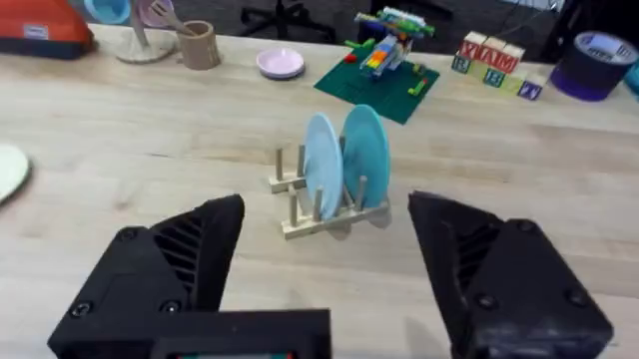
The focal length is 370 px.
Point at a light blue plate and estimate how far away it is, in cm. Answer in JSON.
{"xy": [366, 154], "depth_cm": 39.4}
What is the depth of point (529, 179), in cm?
48.7
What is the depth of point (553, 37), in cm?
230.2
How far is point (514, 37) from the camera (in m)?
2.556
